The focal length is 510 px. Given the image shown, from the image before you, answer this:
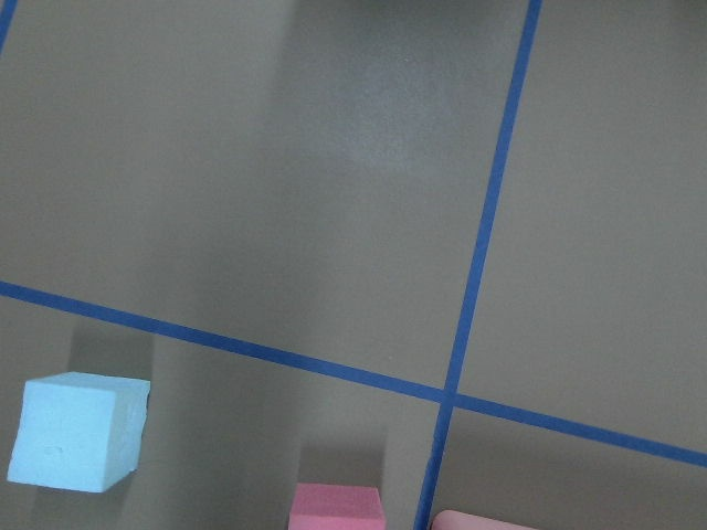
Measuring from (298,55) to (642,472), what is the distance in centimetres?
41.5

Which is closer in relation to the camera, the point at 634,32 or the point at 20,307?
the point at 20,307

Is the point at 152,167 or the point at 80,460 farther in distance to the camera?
the point at 152,167

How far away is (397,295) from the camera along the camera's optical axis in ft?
1.274

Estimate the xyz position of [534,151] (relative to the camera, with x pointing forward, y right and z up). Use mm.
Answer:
(402, 142, 88)

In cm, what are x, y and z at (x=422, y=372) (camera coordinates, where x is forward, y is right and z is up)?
(38.4, 5.2, -8.2)

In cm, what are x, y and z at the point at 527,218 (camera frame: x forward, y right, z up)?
(39.7, 13.5, 3.5)

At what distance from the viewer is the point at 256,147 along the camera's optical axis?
0.394 metres

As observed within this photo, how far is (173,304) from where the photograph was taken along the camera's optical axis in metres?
0.381

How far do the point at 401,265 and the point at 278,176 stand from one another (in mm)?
117

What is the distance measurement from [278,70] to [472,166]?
16.9 centimetres

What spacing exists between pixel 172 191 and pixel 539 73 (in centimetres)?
30.4

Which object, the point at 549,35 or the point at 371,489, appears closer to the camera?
the point at 371,489

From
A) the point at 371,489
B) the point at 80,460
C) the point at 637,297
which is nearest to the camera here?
the point at 80,460

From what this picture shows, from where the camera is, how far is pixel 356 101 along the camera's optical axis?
401mm

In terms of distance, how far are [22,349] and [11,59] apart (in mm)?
224

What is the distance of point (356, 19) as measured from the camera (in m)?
0.406

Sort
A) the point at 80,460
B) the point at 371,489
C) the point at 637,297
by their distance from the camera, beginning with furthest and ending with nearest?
1. the point at 637,297
2. the point at 371,489
3. the point at 80,460

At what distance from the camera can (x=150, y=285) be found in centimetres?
38.2

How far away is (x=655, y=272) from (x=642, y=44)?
18.6 centimetres

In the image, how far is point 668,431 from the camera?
1.268 feet

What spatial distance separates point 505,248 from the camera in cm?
39.4

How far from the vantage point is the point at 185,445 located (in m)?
0.373
